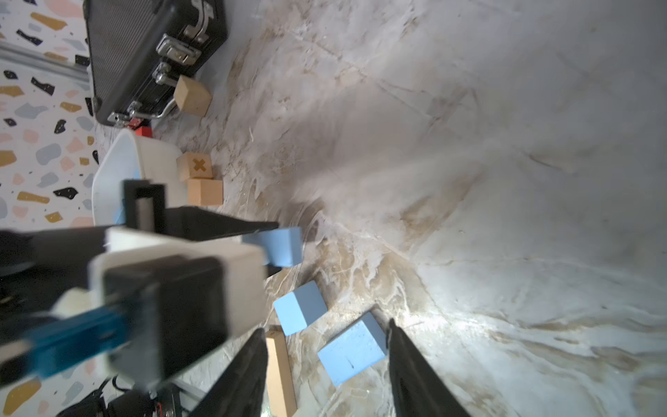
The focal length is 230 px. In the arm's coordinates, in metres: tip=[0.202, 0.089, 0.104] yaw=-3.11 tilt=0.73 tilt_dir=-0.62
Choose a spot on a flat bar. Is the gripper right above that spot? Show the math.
Flat bar: at (352, 351)
Spot straight below the gripper: (405, 276)
Error right in the image ≈ -0.035 m
Error up in the image ≈ -0.059 m
Image right, in the arm's axes = (cos(yaw), sin(yaw)) = (cos(-3.11), sin(-3.11)) = (-1.000, -0.032)
Image up, in the arm's axes = (-sin(yaw), cos(yaw)) = (0.032, -1.000)
Move = error right × image right + error up × image up = -0.035 × (-1.000, -0.032) + (-0.059) × (0.032, -1.000) = (0.033, 0.060) m
Target = tip + move = (0.202, 0.089) + (0.033, 0.060) = (0.235, 0.149) m
Distance to move = √(0.033² + 0.060²) = 0.068 m
Lined up (within 0.02 m)? 0.068 ≥ 0.02, so no
